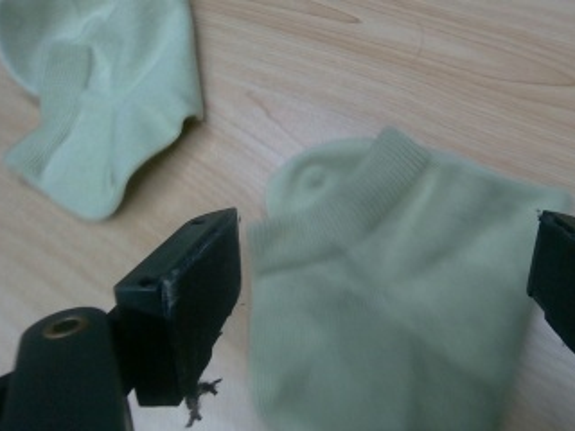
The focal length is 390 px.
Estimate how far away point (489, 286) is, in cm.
12.8
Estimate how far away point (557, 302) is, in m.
0.086
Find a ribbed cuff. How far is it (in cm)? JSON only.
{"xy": [295, 237], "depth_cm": 14.3}
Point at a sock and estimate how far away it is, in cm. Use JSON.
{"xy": [392, 239], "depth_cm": 13.8}
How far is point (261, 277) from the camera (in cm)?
13.8
